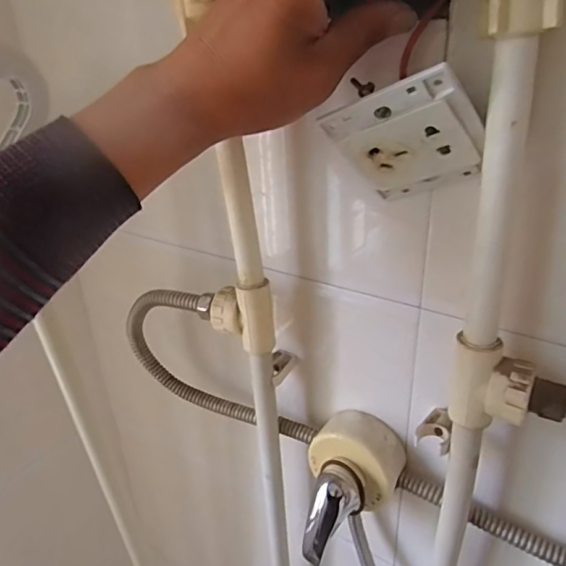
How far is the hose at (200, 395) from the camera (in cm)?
46.6
